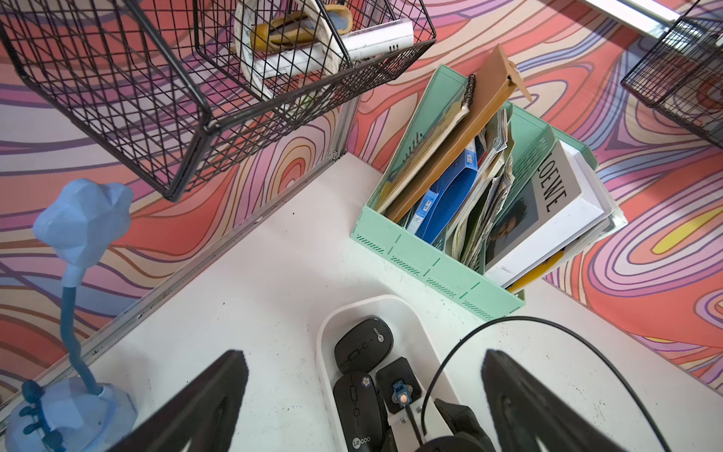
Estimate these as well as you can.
[request] Is the spot at pixel (x=316, y=409) nearer than 30 in to the camera or not? Reply YES or NO.
[reply] YES
[request] Is the blue lamp at (x=78, y=219) nearer than 4.3 in to the camera or not? Reply YES or NO.
[reply] NO
[request] Is the spot at pixel (x=411, y=300) nearer than 8 in to the camera or not? Reply YES or NO.
[reply] NO
